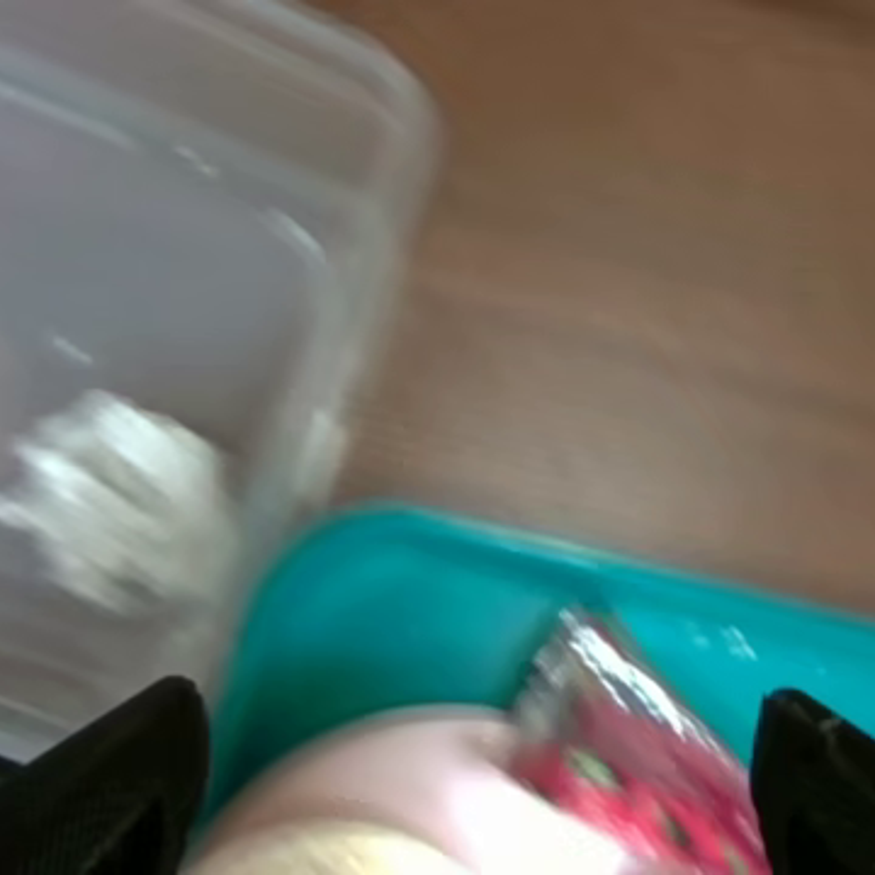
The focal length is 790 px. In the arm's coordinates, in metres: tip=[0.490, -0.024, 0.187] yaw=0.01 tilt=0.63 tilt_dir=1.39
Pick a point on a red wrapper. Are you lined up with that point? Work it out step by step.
Red wrapper: at (618, 757)
Going straight down, the gripper lands at: (406, 620)
Gap right in the image ≈ 0.065 m
Gap up in the image ≈ -0.040 m
Image right, in the arm's axes = (cos(yaw), sin(yaw)) = (cos(0.01), sin(0.01)) = (1.000, 0.010)
Image up, in the arm's axes = (-sin(yaw), cos(yaw)) = (-0.010, 1.000)
Move = gap right × image right + gap up × image up = 0.065 × (1.000, 0.010) + (-0.040) × (-0.010, 1.000) = (0.065, -0.039) m
Goal = tip + move = (0.490, -0.024) + (0.065, -0.039) = (0.555, -0.063) m
Length of the move = √(0.065² + (-0.039)²) = 0.076 m
Lined up (within 0.02 m)? 0.076 ≥ 0.02, so no
